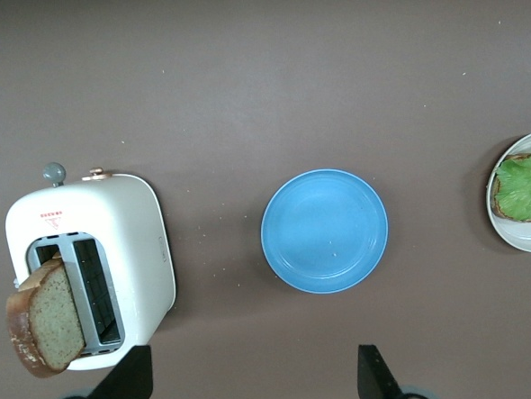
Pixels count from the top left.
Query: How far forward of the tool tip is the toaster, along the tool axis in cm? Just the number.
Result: 22.4
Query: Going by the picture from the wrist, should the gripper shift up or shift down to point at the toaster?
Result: up
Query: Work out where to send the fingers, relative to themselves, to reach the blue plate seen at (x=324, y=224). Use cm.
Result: 8.3 right, 2.0 up and 39.3 forward
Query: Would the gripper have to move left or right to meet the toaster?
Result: left
